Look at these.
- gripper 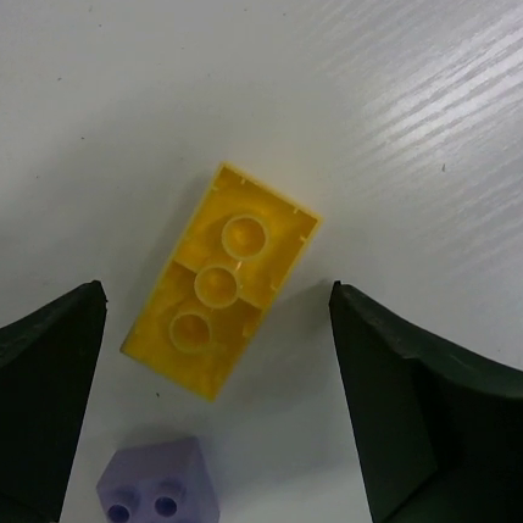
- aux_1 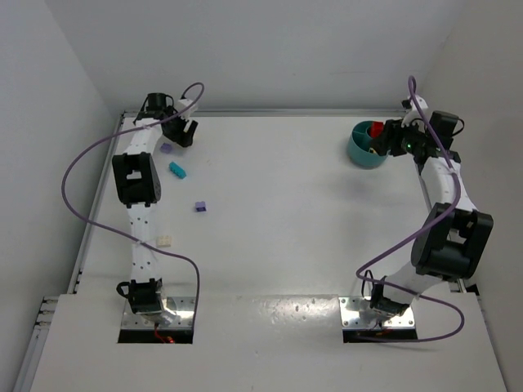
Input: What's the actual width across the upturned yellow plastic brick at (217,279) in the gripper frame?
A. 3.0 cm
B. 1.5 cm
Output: A
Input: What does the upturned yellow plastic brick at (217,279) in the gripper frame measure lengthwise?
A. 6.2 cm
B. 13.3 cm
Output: A
